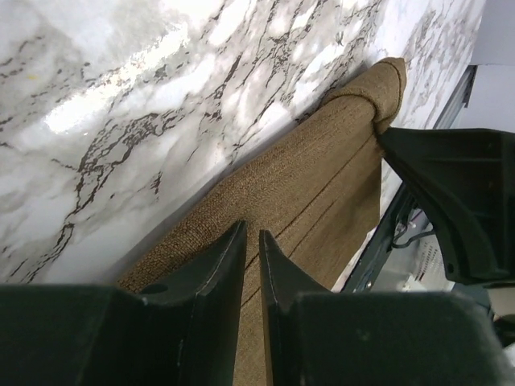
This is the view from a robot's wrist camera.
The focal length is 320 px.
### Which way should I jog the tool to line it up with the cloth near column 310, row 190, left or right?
Right

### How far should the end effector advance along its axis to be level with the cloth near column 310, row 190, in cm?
~4.2 cm

